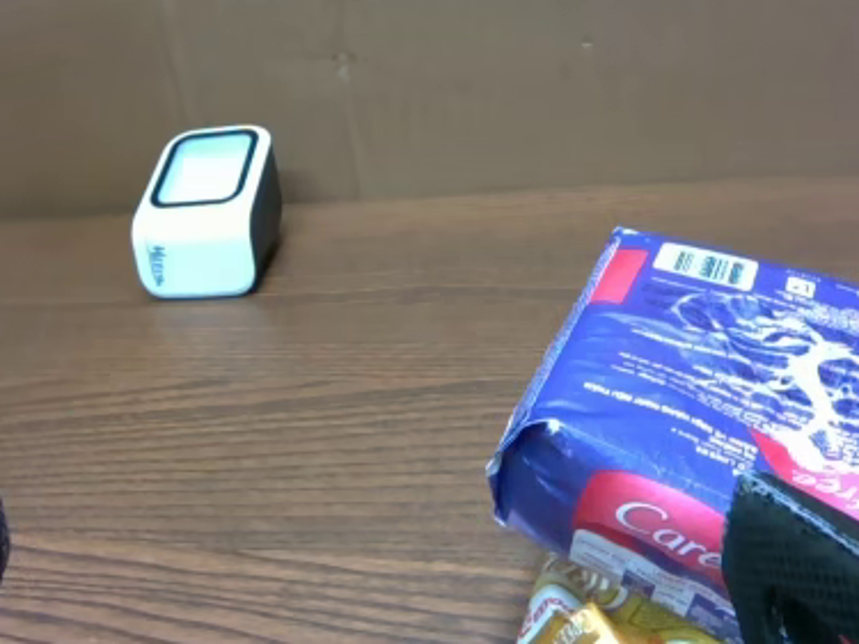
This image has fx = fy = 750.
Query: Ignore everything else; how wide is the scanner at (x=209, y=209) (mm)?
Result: 108 mm.
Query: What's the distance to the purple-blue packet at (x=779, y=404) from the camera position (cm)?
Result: 21.0 cm.
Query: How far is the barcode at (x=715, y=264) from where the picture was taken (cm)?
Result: 26.4 cm.
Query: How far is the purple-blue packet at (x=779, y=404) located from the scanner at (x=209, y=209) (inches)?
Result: 15.5 in.
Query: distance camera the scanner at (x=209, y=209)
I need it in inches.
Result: 20.7 in.
